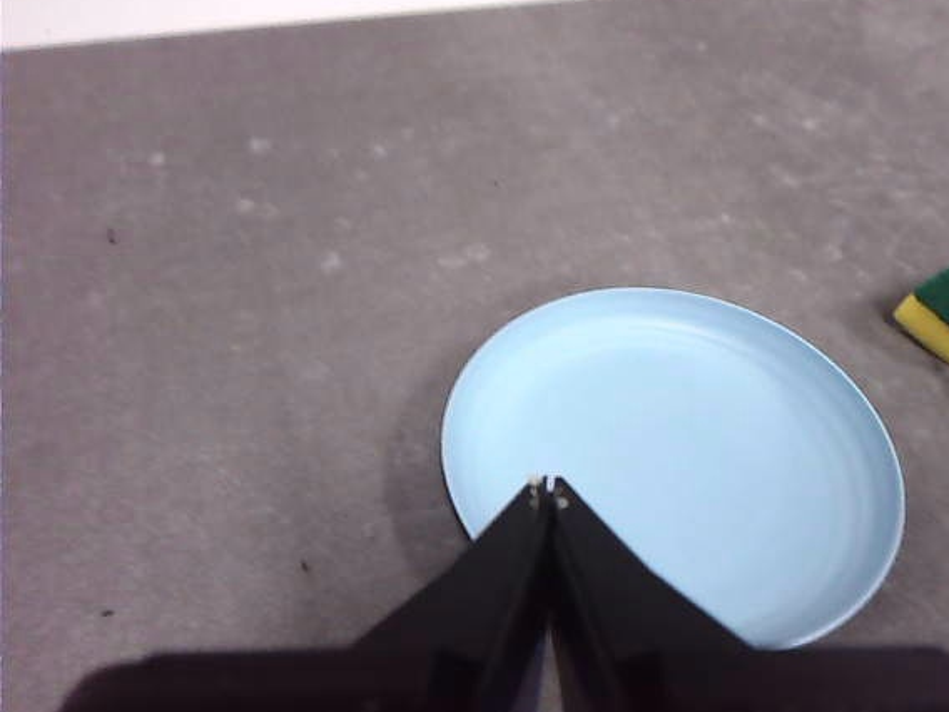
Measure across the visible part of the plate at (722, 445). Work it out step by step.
Physical span ~ 20.6 cm
Opposite edges: (465, 366), (899, 535)
Apparent span = sqrt((899 - 465)**2 + (535 - 366)**2) = 466 px
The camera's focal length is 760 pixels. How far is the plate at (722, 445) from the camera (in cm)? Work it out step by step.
Distance = focal length * physical span / apparent span = 760 * 20.6 / 466 = 33.6 cm
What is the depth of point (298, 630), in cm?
29.8
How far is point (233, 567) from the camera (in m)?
0.315
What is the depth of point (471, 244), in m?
0.479
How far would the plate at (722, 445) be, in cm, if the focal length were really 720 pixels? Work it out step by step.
Distance = focal length * physical span / apparent span = 720 * 20.6 / 466 = 31.8 cm
